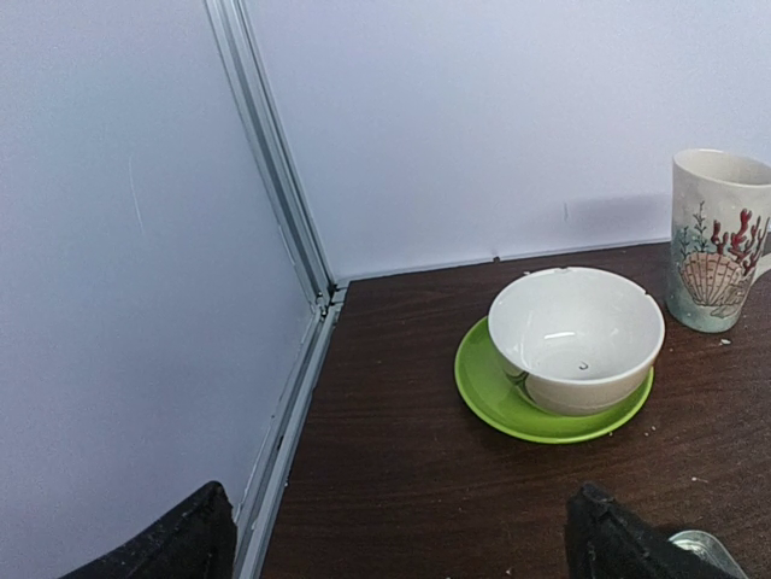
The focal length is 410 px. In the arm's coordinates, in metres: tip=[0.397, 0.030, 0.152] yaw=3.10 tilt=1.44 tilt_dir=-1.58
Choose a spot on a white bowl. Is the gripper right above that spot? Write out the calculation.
White bowl: pixel (576, 332)
Spot straight below the gripper: below the image
Error right in the image ≈ 0.115 m
Error up in the image ≈ 0.185 m
Image right, in the arm's axes = (cos(yaw), sin(yaw)) = (cos(3.10), sin(3.10)) = (-0.999, 0.042)
Image up, in the arm's axes = (-sin(yaw), cos(yaw)) = (-0.042, -0.999)
Move = error right × image right + error up × image up = 0.115 × (-0.999, 0.042) + 0.185 × (-0.042, -0.999) = (-0.123, -0.180) m
New position = tip + move = (0.397, 0.030) + (-0.123, -0.180) = (0.274, -0.150) m
Length of the move = √((-0.123)² + (-0.180)²) = 0.218 m
Lined up (within 0.02 m)? 0.218 ≥ 0.02, so no
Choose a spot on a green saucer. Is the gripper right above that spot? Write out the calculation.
Green saucer: pixel (494, 398)
Spot straight below the gripper: below the image
Error right in the image ≈ 0.042 m
Error up in the image ≈ 0.150 m
Image right, in the arm's axes = (cos(yaw), sin(yaw)) = (cos(3.10), sin(3.10)) = (-0.999, 0.042)
Image up, in the arm's axes = (-sin(yaw), cos(yaw)) = (-0.042, -0.999)
Move = error right × image right + error up × image up = 0.042 × (-0.999, 0.042) + 0.150 × (-0.042, -0.999) = (-0.048, -0.148) m
New position = tip + move = (0.397, 0.030) + (-0.048, -0.148) = (0.349, -0.118) m
Length of the move = √((-0.048)² + (-0.148)²) = 0.156 m
Lined up (within 0.02 m)? 0.156 ≥ 0.02, so no
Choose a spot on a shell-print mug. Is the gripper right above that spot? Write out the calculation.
Shell-print mug: pixel (721, 189)
Spot straight below the gripper: below the image
Error right in the image ≈ 0.227 m
Error up in the image ≈ 0.173 m
Image right, in the arm's axes = (cos(yaw), sin(yaw)) = (cos(3.10), sin(3.10)) = (-0.999, 0.042)
Image up, in the arm's axes = (-sin(yaw), cos(yaw)) = (-0.042, -0.999)
Move = error right × image right + error up × image up = 0.227 × (-0.999, 0.042) + 0.173 × (-0.042, -0.999) = (-0.234, -0.163) m
New position = tip + move = (0.397, 0.030) + (-0.234, -0.163) = (0.163, -0.133) m
Length of the move = √((-0.234)² + (-0.163)²) = 0.285 m
Lined up (within 0.02 m)? 0.285 ≥ 0.02, so no
